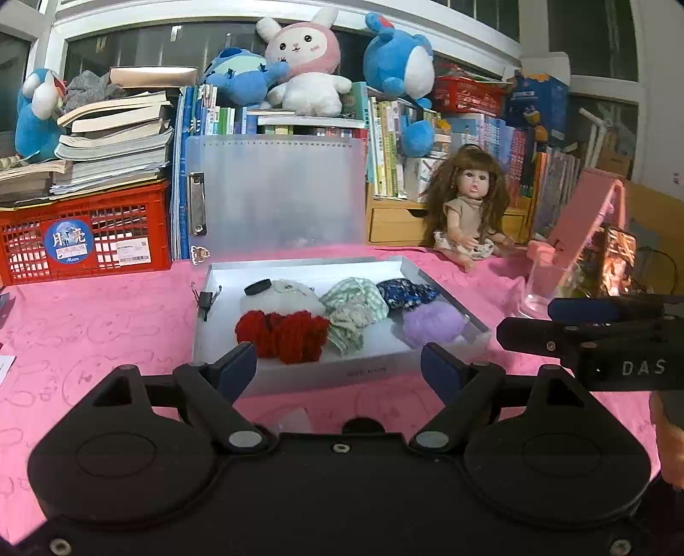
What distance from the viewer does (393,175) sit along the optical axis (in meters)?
0.68

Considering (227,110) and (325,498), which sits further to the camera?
(227,110)

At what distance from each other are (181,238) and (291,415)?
1.298ft

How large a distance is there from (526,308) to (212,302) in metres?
0.42

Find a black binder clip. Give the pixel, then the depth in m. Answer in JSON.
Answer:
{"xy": [206, 300], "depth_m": 0.334}

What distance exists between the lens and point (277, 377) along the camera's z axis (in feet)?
0.82

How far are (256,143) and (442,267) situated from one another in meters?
0.40

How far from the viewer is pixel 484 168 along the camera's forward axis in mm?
573

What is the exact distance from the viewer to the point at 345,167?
55.7 cm

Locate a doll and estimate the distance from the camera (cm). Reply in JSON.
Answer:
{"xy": [468, 214], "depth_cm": 60.0}

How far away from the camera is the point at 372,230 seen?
0.63m

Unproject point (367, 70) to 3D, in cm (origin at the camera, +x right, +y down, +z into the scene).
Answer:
(5.8, -43.9, 60.5)

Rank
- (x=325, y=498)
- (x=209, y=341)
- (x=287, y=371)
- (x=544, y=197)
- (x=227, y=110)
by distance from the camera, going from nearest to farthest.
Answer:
1. (x=325, y=498)
2. (x=287, y=371)
3. (x=209, y=341)
4. (x=227, y=110)
5. (x=544, y=197)

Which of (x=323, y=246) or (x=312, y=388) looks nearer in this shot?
(x=312, y=388)

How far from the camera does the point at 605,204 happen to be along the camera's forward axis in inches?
14.43

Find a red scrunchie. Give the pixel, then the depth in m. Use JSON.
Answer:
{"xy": [282, 334], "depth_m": 0.279}

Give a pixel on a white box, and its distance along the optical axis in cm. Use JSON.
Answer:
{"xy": [295, 377], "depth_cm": 25.7}

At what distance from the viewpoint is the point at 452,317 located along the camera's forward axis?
0.33 m

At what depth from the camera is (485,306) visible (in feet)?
1.46

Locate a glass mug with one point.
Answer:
(543, 287)

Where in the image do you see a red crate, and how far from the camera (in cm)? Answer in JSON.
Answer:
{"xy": [86, 235], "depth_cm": 40.0}

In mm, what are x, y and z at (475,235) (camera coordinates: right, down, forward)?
(277, -73, 617)

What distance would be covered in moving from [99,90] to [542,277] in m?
0.76
